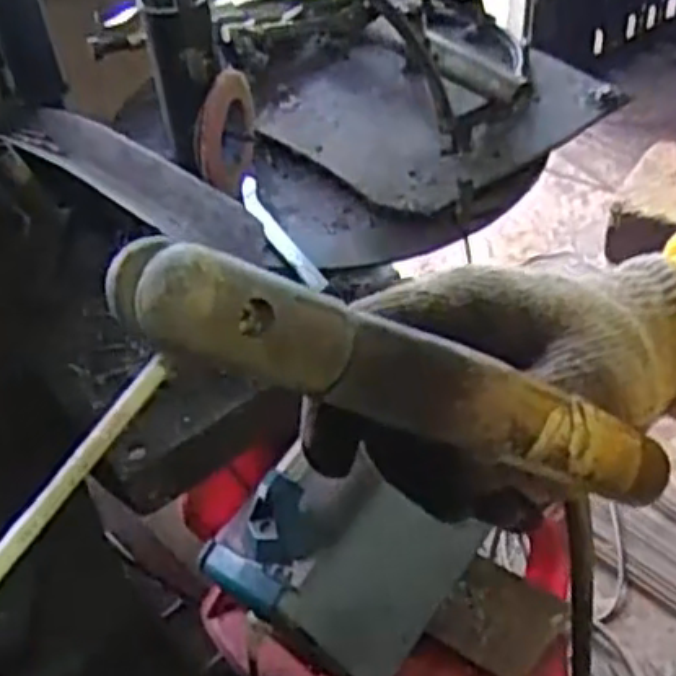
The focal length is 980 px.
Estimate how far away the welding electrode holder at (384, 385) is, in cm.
26.4
